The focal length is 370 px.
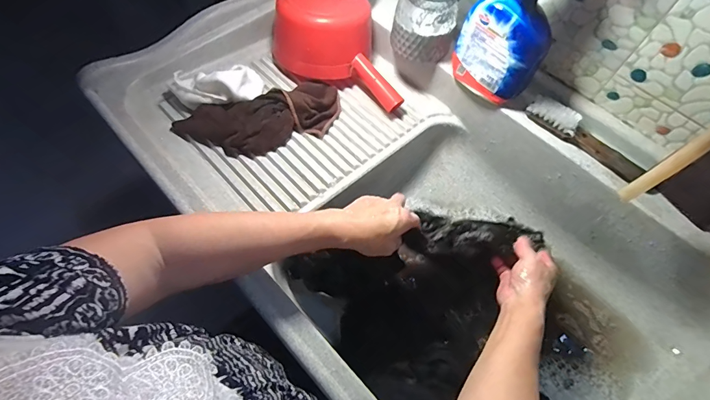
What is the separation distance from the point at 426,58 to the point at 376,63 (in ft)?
0.421

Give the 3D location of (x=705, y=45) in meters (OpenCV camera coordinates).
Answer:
(0.411, -0.181, 0.439)

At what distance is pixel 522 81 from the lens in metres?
0.565

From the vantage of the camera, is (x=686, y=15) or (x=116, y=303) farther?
(x=686, y=15)

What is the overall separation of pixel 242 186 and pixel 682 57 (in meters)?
0.595

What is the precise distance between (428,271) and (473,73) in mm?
320

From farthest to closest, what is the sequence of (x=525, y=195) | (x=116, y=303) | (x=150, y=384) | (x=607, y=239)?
(x=525, y=195), (x=607, y=239), (x=116, y=303), (x=150, y=384)

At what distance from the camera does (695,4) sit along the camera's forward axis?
1.390ft

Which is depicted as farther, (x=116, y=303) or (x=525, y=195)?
(x=525, y=195)

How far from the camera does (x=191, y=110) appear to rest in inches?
23.56

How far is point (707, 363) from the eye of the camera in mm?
536

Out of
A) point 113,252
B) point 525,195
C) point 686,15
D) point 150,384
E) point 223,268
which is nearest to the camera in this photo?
point 150,384

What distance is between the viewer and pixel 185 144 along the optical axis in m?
0.581

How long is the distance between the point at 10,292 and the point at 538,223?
0.705 m

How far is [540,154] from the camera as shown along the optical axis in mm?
603

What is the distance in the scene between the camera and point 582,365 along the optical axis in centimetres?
58.7

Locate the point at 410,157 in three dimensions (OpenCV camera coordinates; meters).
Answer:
(0.101, -0.078, 0.683)

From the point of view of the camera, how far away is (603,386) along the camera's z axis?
56.6 cm

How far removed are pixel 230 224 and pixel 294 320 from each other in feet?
0.452

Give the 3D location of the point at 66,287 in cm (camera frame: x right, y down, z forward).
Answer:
(-19.9, 6.1, 25.8)

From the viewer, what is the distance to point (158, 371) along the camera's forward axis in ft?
0.825

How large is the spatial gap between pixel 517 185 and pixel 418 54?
291mm

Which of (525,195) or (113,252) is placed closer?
(113,252)
